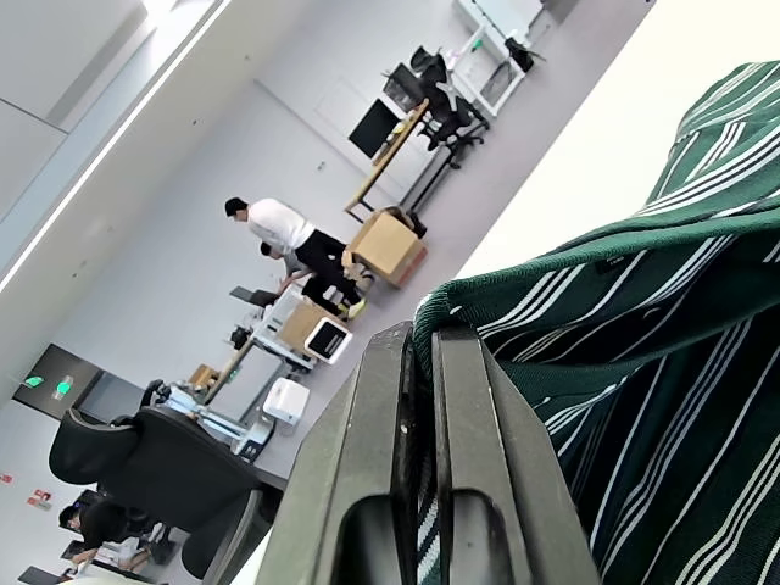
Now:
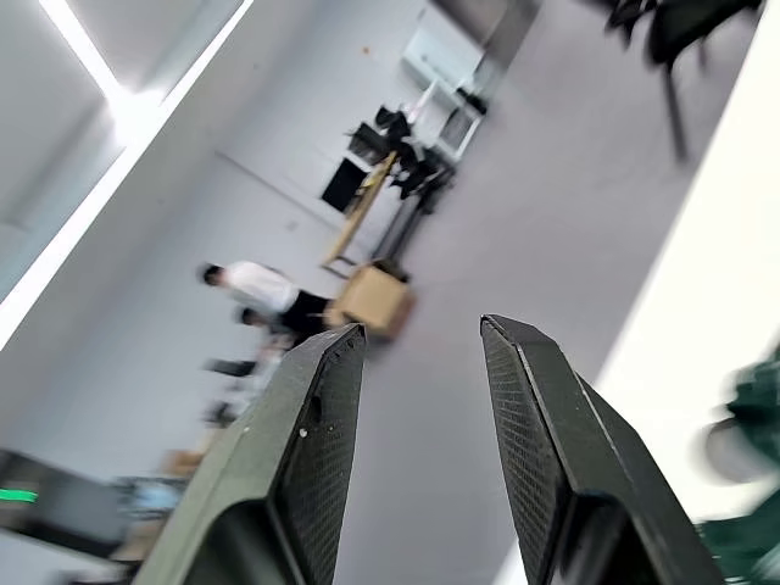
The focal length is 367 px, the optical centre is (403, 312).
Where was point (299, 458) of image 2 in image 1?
on the gripper
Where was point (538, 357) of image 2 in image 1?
on the gripper
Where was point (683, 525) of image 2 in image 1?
on the gripper
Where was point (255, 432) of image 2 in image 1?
on the gripper
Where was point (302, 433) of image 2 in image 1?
on the gripper
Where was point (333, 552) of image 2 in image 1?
on the gripper
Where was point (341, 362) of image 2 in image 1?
on the gripper
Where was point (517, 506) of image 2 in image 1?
on the gripper
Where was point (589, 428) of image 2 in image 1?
on the gripper
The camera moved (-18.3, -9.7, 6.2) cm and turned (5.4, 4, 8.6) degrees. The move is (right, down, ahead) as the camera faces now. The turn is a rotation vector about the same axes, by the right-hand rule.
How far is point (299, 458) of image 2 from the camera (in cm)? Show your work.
Same point in image 1: it moves with the camera, so can't triangulate
Depth ≈ 5.8 cm
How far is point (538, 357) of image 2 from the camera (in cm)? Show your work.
Same point in image 1: it moves with the camera, so can't triangulate
Depth ≈ 7.1 cm
